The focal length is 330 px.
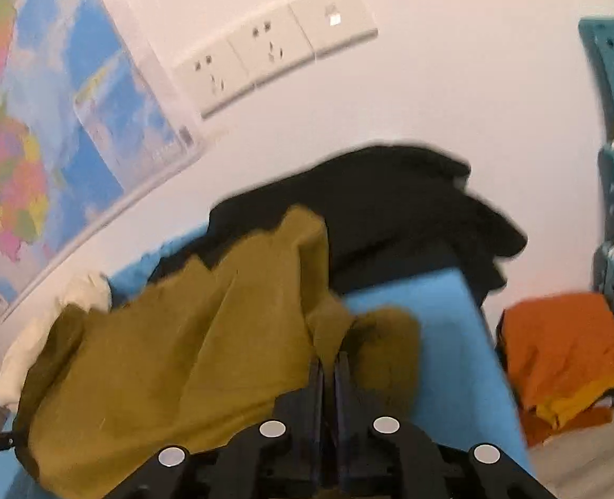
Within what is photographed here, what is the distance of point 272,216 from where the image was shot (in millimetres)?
385

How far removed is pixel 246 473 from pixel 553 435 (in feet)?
2.29

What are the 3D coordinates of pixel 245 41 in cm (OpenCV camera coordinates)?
(-8.0, -26.3, 34.7)

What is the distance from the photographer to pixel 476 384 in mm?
150

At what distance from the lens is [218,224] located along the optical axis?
428 mm

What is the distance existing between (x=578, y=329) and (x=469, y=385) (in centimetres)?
53.7

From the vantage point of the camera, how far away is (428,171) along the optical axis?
376mm

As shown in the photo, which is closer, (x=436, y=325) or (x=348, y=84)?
(x=436, y=325)

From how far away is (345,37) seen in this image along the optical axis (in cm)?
35.5

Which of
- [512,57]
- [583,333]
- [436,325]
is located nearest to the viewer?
[436,325]

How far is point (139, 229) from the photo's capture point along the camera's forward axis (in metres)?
0.50

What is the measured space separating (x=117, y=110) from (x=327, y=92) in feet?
0.98

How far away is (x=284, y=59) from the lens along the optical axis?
1.196ft

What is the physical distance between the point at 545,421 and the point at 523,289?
26.9 centimetres

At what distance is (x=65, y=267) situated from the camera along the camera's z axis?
544mm

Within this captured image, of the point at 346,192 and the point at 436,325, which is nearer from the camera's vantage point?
the point at 436,325

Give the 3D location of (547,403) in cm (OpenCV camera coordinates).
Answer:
(44.5, 27.3, 43.2)

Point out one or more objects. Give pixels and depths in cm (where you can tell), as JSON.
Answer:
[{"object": "map", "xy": [18, 115]}, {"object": "black garment", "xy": [404, 209], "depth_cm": 29.0}]
